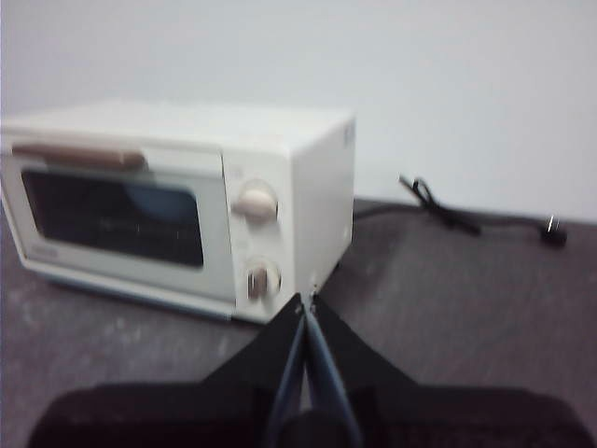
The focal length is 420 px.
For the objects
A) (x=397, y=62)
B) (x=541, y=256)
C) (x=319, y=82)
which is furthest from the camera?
(x=319, y=82)

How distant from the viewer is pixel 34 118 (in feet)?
1.500

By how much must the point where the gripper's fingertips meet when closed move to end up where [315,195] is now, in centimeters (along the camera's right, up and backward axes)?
(0.9, 5.2, -26.6)

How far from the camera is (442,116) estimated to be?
709mm

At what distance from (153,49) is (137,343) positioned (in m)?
0.619

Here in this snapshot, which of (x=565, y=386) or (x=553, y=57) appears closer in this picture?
(x=565, y=386)

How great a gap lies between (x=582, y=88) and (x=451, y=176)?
8.98 inches

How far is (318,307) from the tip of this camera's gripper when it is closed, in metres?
0.017

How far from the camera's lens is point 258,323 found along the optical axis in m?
0.451

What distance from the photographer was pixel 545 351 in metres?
0.412

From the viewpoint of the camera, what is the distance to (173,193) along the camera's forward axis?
391 mm

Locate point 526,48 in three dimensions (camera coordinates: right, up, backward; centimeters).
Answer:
(33.0, 26.2, -63.3)

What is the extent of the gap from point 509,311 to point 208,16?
68.3 centimetres

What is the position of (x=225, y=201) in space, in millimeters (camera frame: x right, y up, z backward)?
(-71, 19, -370)

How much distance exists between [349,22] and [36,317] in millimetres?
613

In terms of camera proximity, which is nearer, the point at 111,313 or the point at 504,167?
the point at 111,313

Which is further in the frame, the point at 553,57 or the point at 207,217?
the point at 553,57

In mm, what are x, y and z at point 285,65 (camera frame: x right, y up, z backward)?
(-36, 283, -760)

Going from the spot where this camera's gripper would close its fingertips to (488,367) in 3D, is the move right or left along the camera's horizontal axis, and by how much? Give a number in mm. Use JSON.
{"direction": "right", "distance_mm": 169}

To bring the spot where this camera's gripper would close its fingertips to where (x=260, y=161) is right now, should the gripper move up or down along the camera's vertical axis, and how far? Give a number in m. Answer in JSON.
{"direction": "up", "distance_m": 0.076}

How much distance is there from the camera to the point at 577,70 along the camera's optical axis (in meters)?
0.623

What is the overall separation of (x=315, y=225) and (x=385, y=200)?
414 millimetres

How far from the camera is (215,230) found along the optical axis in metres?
0.388

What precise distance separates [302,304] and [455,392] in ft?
0.213

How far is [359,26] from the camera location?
0.693 metres

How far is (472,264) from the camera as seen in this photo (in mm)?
571

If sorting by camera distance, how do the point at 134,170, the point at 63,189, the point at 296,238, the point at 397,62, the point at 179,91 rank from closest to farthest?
the point at 296,238, the point at 134,170, the point at 63,189, the point at 397,62, the point at 179,91
